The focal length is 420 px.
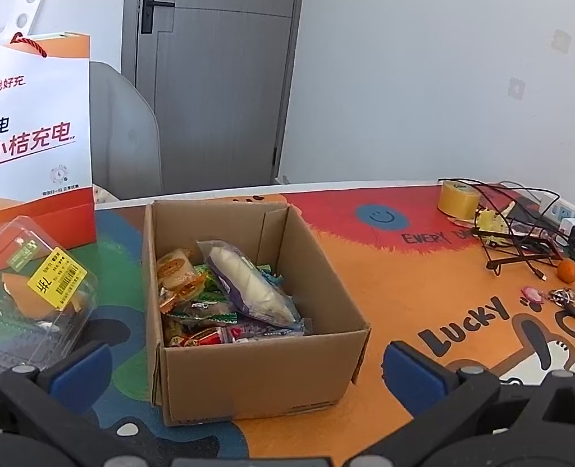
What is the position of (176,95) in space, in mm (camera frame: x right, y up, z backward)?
(-528, 674, -1907)

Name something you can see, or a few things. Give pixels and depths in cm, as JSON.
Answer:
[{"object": "cardboard box", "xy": [254, 385], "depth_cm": 28.3}]

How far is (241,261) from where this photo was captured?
0.391 metres

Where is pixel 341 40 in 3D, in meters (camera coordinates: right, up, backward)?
(0.246, 0.839, -1.675)

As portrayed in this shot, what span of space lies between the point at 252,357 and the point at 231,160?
203.1 centimetres

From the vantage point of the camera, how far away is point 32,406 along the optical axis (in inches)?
2.70

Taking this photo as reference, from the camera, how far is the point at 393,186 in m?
0.834

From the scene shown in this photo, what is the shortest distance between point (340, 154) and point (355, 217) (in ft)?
3.838

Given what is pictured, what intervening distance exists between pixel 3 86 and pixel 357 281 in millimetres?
469

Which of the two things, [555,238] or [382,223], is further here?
[555,238]

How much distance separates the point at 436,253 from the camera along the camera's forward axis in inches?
24.08

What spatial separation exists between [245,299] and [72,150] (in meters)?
0.267

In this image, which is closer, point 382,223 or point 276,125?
point 382,223

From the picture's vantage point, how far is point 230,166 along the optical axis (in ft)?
7.349

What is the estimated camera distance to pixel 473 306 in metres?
0.508

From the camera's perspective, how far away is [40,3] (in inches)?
53.64

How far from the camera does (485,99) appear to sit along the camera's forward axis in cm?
107.6

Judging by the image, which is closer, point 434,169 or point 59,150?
point 59,150
